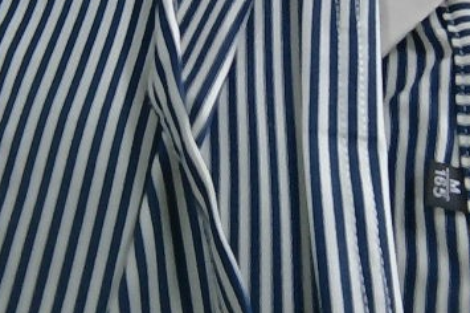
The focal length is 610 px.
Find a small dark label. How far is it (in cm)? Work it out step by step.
Pixel: (445, 192)
Endpoints: (443, 208), (449, 166)
Size in pixels = sqrt((449 - 443)**2 + (208 - 166)**2) = 42 px
Physical size ~ 1.3 cm
Distance = focal length * physical size / size in pixels = 610 * 1.3 / 42 = 18.9 cm
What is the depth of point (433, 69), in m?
0.201
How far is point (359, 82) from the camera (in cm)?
19.4
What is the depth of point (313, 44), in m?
0.198
